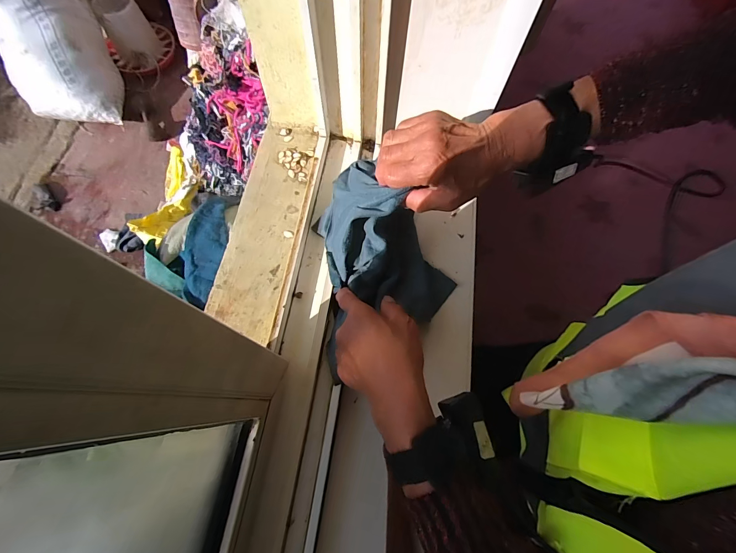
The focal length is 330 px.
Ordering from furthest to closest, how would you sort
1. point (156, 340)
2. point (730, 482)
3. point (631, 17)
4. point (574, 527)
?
point (631, 17) → point (574, 527) → point (730, 482) → point (156, 340)

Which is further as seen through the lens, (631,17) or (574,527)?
(631,17)

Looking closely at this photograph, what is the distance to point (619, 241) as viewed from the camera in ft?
2.434

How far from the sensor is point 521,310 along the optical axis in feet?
2.335

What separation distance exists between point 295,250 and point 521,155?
0.260m

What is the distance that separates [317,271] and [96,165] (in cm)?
185.2

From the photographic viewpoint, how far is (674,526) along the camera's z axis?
197 millimetres

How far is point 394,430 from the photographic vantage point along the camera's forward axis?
26.5 cm

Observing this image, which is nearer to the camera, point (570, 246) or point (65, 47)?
point (570, 246)

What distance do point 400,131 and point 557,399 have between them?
0.268 meters

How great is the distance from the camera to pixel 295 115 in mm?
498

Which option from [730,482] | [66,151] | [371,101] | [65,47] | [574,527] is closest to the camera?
[730,482]

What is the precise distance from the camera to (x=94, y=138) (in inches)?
66.48

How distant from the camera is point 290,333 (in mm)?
387

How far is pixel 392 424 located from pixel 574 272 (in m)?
0.627

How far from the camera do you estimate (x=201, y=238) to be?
634 millimetres

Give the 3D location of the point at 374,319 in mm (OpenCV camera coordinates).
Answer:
(6, 39, 306)

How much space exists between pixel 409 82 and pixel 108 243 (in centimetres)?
160.7

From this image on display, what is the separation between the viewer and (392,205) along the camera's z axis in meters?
0.333

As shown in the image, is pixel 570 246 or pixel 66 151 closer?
pixel 570 246

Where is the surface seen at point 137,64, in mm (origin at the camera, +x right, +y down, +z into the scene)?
(-1266, -1160, 1823)

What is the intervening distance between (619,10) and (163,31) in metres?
2.215

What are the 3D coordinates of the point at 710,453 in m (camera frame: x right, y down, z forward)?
(0.191, 0.099, 0.185)
